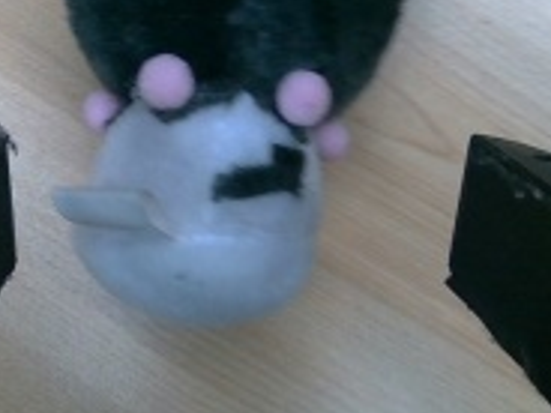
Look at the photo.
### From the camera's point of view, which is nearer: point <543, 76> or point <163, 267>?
point <163, 267>

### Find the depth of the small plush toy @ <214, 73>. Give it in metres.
about 0.121m

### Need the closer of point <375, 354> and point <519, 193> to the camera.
point <519, 193>

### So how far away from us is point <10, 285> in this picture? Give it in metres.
about 0.169m

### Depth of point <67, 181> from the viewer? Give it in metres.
about 0.166m

